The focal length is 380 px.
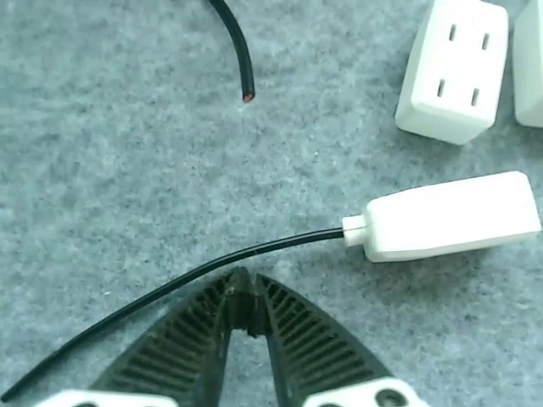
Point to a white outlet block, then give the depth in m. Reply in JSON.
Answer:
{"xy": [454, 69], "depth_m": 0.132}

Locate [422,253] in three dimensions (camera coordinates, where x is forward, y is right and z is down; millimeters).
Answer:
(120, 44, 16)

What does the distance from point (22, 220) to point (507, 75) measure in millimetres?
196

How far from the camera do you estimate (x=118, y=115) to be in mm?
152

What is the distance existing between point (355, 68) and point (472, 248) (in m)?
0.08

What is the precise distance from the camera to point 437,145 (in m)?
0.15

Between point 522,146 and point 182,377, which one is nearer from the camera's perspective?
point 182,377

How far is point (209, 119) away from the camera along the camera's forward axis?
0.15 metres

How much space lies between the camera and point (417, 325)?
0.14 meters

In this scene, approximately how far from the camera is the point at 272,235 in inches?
5.58

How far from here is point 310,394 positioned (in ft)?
0.25

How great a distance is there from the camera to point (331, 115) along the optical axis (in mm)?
150

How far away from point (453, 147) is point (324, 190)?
0.171 feet

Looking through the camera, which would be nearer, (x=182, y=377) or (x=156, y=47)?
(x=182, y=377)

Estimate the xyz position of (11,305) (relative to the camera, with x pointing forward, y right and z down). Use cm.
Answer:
(14.0, -9.9, 3.7)

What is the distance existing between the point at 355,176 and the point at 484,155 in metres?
0.05

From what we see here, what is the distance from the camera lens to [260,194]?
0.475ft

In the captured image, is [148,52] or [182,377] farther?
[148,52]
